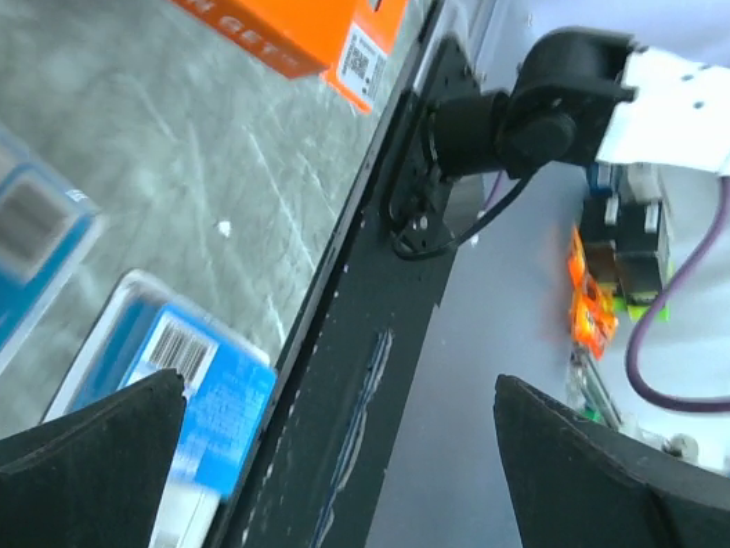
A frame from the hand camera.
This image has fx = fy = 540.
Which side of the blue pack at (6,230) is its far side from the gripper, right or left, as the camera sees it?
left
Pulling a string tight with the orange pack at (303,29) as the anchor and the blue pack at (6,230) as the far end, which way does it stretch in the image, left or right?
left
